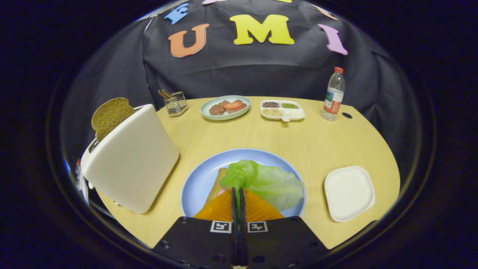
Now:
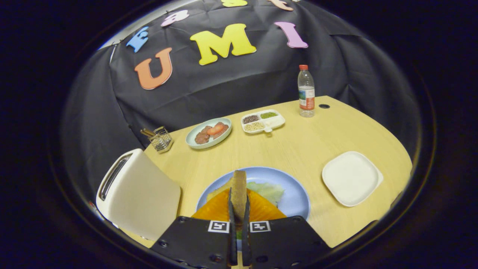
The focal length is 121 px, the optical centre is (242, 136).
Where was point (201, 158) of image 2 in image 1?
[211, 129]
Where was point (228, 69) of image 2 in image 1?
[261, 53]
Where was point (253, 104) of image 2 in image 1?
[276, 92]
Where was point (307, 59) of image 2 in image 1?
[344, 65]
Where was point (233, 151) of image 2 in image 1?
[245, 130]
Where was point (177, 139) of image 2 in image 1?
[192, 107]
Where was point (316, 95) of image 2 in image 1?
[342, 101]
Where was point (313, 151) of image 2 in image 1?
[323, 152]
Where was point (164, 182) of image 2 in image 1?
[164, 145]
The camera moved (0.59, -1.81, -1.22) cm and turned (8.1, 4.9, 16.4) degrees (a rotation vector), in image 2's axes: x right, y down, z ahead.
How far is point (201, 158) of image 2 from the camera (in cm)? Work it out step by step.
Match in image 1: (211, 129)
Lens distortion: small
Without the rotation = (211, 129) rotated by (-8.1, -4.9, -16.4) degrees = (201, 157)
Disparity in y = 157 - 158 = -1 px, too small to triangulate
Estimated depth ≈ 35.9 cm
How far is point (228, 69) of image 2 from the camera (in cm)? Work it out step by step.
Match in image 1: (261, 53)
Lens distortion: too large to triangulate
Estimated depth ≈ 57.9 cm
